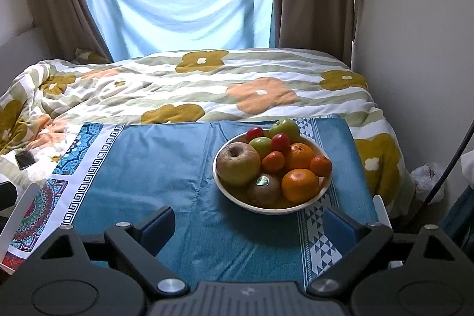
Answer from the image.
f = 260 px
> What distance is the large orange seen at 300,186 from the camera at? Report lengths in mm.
377 mm
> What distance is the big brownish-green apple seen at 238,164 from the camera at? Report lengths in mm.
396 mm
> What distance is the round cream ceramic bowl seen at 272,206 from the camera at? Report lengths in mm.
386 mm
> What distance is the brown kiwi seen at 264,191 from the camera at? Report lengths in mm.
382 mm
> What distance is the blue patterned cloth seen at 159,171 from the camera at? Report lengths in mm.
477 mm
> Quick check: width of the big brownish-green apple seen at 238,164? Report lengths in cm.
7.2 cm
